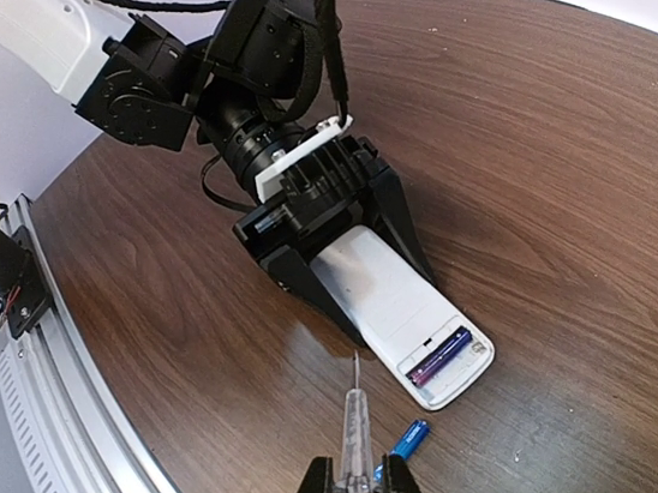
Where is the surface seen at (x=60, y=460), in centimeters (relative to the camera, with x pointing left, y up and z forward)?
(22.7, -17.5, 25.6)

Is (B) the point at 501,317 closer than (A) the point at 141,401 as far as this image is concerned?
Yes

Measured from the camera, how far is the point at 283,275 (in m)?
0.228

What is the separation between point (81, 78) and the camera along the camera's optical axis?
0.207m

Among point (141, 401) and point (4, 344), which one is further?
point (4, 344)

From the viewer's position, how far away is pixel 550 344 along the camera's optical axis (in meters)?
0.217

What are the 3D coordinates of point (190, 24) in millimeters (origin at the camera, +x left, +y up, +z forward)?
(240, 379, 600)

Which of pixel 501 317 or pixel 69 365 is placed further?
pixel 69 365

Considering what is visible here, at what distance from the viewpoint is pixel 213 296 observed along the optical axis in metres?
0.309

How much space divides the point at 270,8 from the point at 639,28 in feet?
1.648

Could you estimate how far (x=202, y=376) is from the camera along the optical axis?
272 mm

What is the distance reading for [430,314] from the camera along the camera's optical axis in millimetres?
234

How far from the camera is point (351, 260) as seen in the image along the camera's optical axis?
0.871ft

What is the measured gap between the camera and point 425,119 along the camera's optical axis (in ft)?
1.178

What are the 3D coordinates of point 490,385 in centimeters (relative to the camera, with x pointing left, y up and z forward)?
(-9.4, -8.1, 21.5)

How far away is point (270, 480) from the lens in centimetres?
21.8

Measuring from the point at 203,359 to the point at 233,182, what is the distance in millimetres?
175

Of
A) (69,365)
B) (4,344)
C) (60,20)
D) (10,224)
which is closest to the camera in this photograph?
(60,20)

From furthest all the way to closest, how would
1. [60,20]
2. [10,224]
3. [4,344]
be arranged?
[10,224] → [4,344] → [60,20]

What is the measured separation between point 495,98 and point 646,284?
22.4 centimetres

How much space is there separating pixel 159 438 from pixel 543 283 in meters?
0.285

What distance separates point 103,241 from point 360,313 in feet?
0.999

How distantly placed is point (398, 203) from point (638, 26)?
1.571 ft
